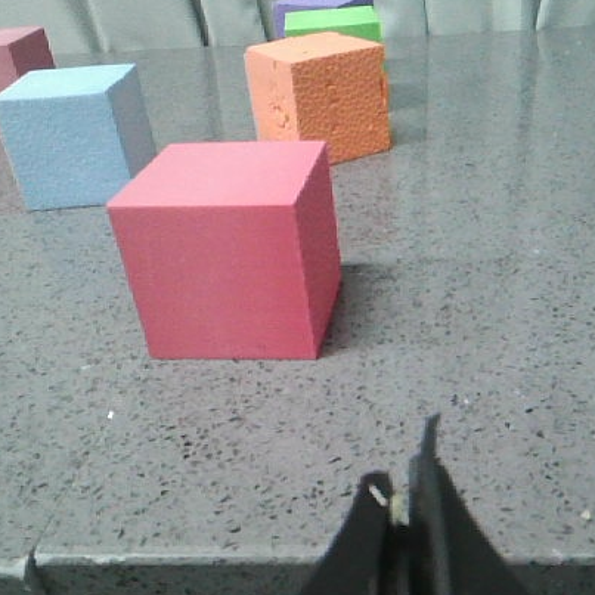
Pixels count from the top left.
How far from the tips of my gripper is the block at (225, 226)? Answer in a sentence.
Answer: The block at (225, 226) sits 6 in from the gripper's fingertips.
